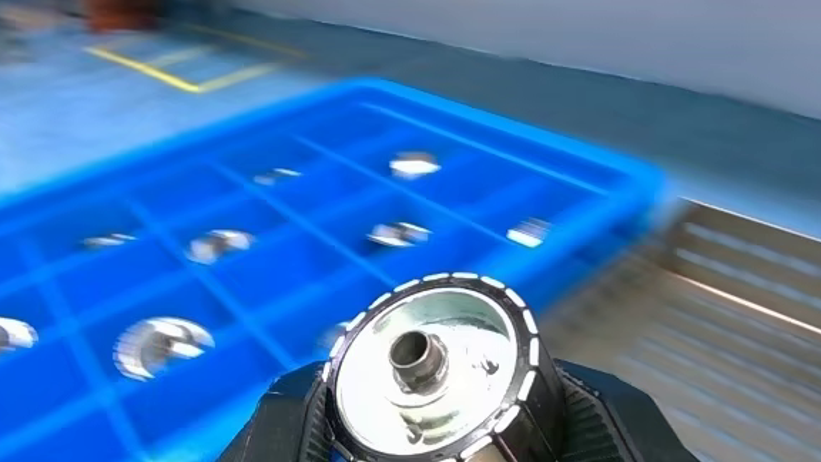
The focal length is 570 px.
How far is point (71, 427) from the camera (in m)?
0.19
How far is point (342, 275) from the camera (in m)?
0.24
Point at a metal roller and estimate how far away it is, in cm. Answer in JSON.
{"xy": [442, 378], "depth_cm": 8.5}
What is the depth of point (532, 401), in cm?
7.7
